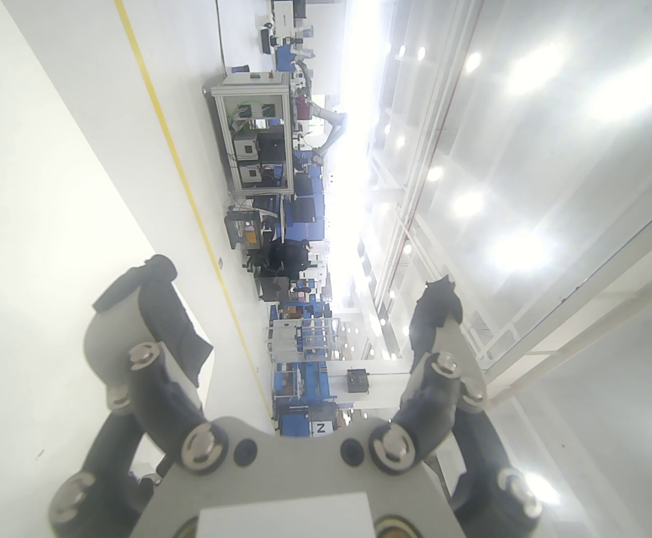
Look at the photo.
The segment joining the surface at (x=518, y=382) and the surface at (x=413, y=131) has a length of 5.87 m.
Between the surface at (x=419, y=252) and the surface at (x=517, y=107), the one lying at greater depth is the surface at (x=419, y=252).
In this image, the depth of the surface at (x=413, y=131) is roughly 6.25 m.
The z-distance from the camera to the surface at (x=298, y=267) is 4.77 m.
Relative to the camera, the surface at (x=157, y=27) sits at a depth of 1.77 m.
